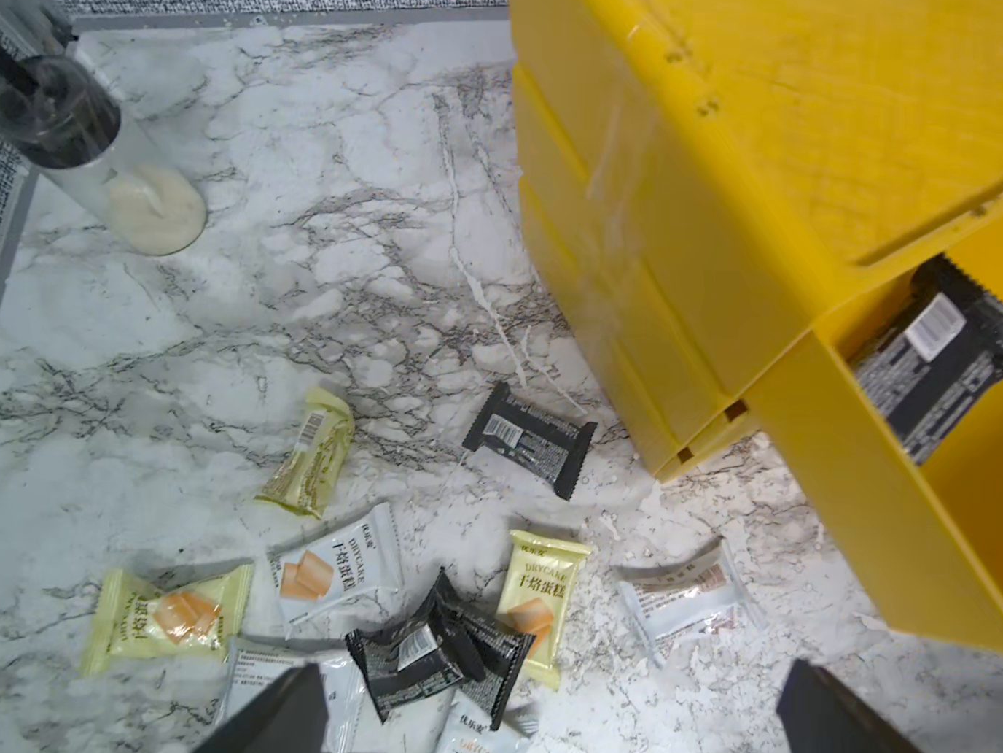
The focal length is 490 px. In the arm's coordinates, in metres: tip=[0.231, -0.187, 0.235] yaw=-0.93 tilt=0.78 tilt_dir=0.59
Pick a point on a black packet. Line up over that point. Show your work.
Black packet: at (955, 344)
Spot straight below the gripper: (529, 613)
Offset right in the image ≈ 0.161 m
Offset up in the image ≈ 0.100 m
Image right, in the arm's axes = (cos(yaw), sin(yaw)) = (cos(-0.93), sin(-0.93)) = (0.598, -0.802)
Image up, in the arm's axes = (-sin(yaw), cos(yaw)) = (0.802, 0.598)
Move = offset right * image right + offset up * image up = 0.161 * (0.598, -0.802) + 0.100 * (0.802, 0.598) = (0.176, -0.069) m
New position = tip + move = (0.231, -0.187) + (0.176, -0.069) = (0.407, -0.256) m
Length of the move = sqrt(0.176^2 + (-0.069)^2) = 0.189 m
Lined up before the move (within 0.02 m)? 0.189 >= 0.02, so no
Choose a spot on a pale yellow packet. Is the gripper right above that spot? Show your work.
Pale yellow packet: at (299, 487)
Spot straight below the gripper: (529, 613)
Offset right in the image ≈ -0.148 m
Offset up in the image ≈ 0.072 m
Image right, in the arm's axes = (cos(yaw), sin(yaw)) = (cos(-0.93), sin(-0.93)) = (0.598, -0.802)
Image up, in the arm's axes = (-sin(yaw), cos(yaw)) = (0.802, 0.598)
Move = offset right * image right + offset up * image up = -0.148 * (0.598, -0.802) + 0.072 * (0.802, 0.598) = (-0.031, 0.162) m
New position = tip + move = (0.231, -0.187) + (-0.031, 0.162) = (0.200, -0.025) m
Length of the move = sqrt((-0.031)^2 + 0.162^2) = 0.165 m
Lined up (within 0.02 m)? 0.165 >= 0.02, so no
